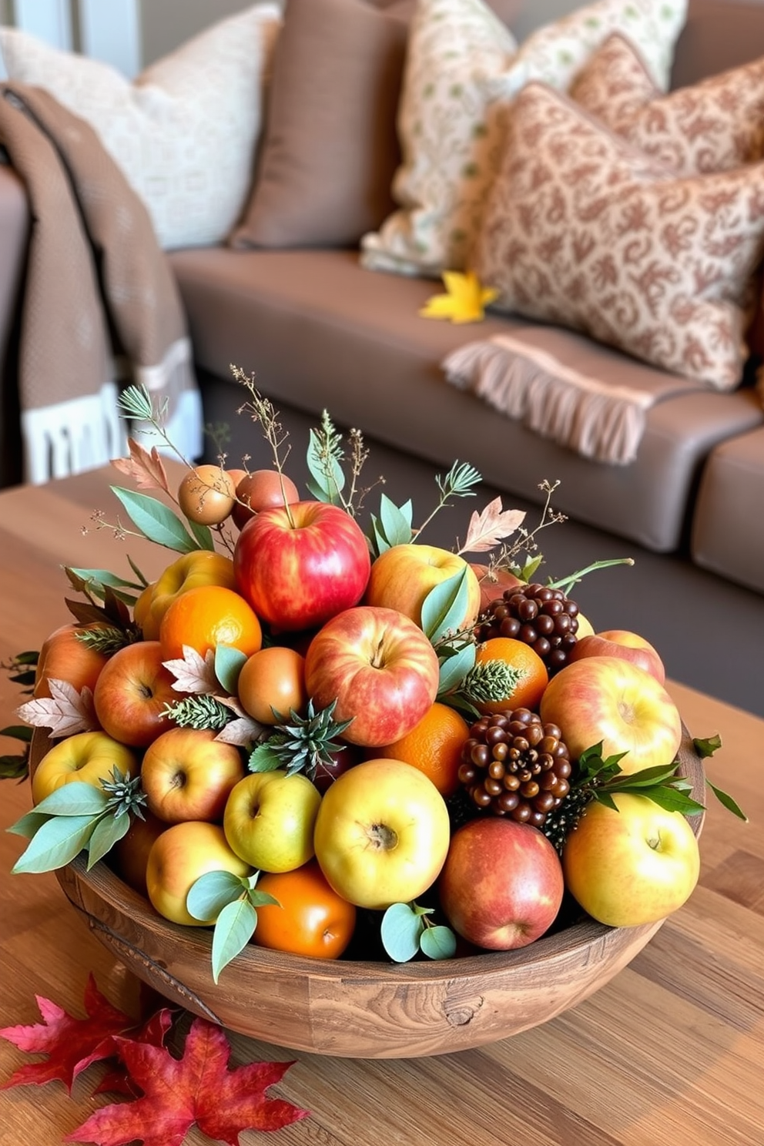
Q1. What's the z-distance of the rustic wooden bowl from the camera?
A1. about 952 mm

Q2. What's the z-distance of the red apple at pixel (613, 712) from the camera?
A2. about 1047 mm

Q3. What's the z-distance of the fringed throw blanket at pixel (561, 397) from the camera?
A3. about 2162 mm

